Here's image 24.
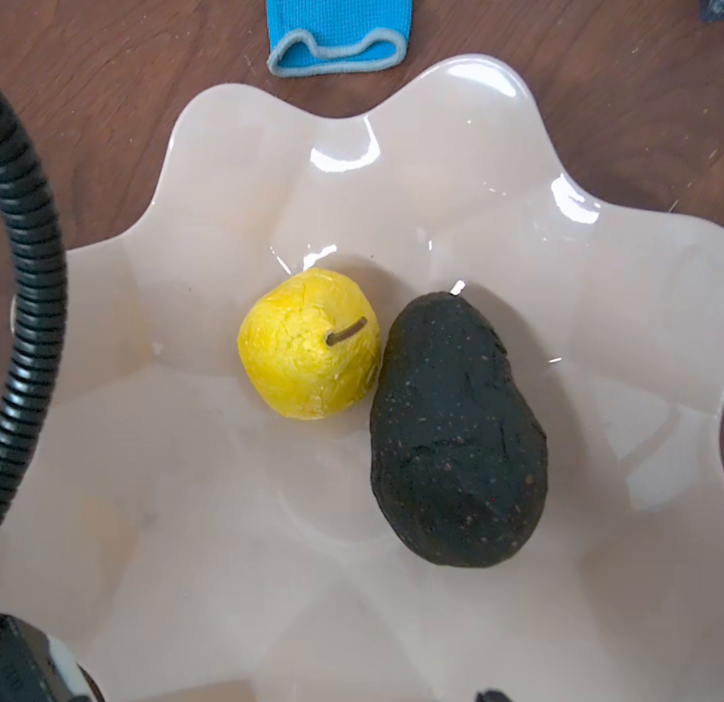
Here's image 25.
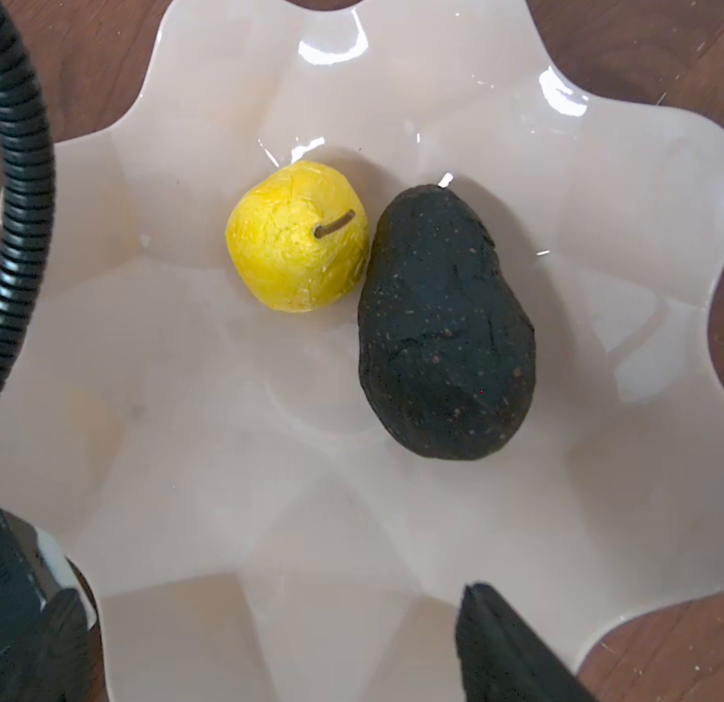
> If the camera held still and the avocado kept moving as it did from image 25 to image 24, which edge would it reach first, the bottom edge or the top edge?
the bottom edge
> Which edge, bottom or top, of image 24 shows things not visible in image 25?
top
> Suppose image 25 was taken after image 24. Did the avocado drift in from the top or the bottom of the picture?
the bottom
